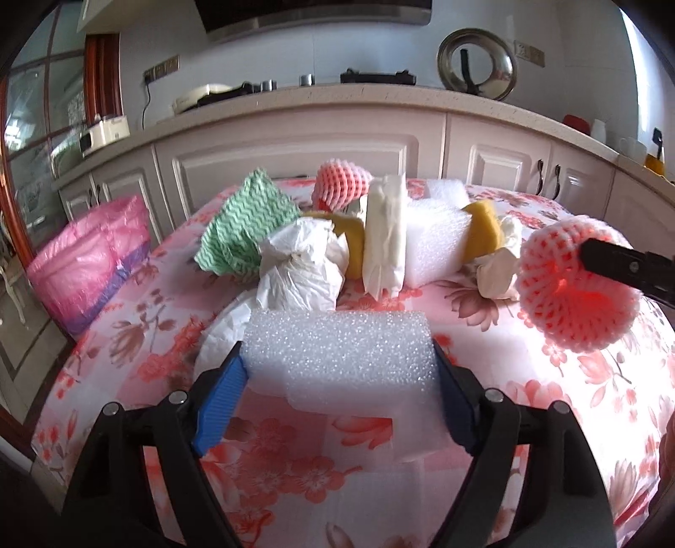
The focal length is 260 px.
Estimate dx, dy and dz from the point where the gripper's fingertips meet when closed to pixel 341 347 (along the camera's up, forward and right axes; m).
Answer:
(0.006, -0.028, 0.002)

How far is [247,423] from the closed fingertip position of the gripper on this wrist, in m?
0.078

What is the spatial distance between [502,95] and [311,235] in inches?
34.28

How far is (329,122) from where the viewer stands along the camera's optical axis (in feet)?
1.555

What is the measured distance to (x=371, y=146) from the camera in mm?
503

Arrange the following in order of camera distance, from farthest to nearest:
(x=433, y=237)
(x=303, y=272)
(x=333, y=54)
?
1. (x=333, y=54)
2. (x=433, y=237)
3. (x=303, y=272)

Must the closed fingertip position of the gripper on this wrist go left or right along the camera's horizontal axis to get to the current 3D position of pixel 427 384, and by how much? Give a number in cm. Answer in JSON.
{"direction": "right", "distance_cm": 3.5}

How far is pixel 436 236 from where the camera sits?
20.3 cm

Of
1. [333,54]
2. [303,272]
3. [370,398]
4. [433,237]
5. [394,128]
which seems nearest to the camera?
[370,398]

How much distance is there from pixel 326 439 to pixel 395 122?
1.789 ft

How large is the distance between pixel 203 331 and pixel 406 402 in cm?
17.5

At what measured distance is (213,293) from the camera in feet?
0.774

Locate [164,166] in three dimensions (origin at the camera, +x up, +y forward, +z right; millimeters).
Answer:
(306, 555, -473)

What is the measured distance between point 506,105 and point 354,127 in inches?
13.42

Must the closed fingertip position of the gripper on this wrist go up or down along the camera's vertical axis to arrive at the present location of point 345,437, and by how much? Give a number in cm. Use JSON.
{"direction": "down", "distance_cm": 5.7}

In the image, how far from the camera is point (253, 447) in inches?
4.85

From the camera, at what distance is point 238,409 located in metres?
0.143

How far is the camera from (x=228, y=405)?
8.4 centimetres

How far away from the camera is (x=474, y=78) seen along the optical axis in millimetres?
562

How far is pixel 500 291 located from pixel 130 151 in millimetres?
901

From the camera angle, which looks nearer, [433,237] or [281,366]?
[281,366]

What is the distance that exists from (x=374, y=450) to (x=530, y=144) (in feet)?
2.188

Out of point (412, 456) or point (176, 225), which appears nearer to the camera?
point (412, 456)

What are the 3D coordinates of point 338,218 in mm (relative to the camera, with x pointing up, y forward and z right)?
(50, 218, 2)

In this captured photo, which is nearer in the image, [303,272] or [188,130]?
[303,272]

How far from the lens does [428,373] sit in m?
0.093

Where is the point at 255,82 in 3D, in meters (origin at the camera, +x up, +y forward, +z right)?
(0.844, 0.852, -0.353)
